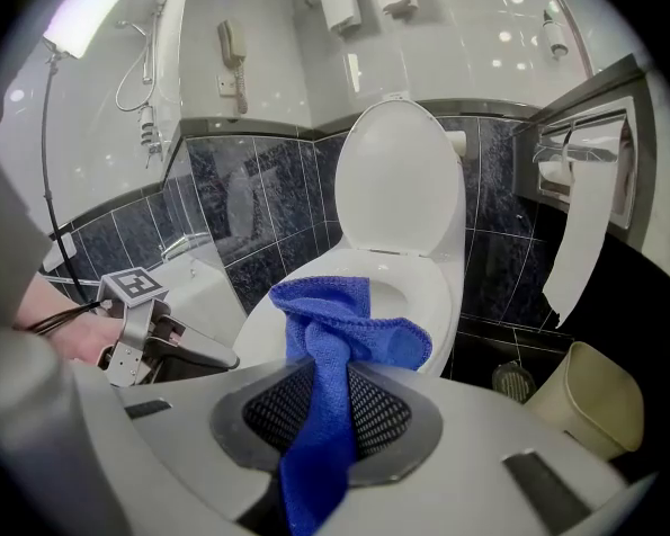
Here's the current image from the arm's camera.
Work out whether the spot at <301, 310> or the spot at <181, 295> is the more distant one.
The spot at <181, 295>
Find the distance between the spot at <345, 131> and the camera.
Approximately 0.619 m
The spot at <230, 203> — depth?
Approximately 0.469 m
